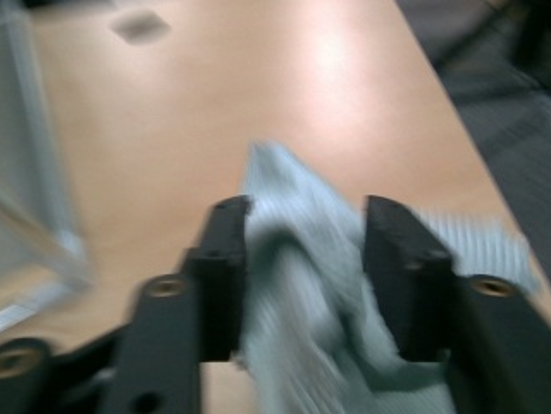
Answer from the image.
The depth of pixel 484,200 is 18.4 cm.
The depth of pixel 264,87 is 27.7 cm.
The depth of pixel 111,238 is 20.4 cm.
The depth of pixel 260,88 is 27.6 cm.
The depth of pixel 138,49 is 35.2 cm.
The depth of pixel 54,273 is 19.5 cm.
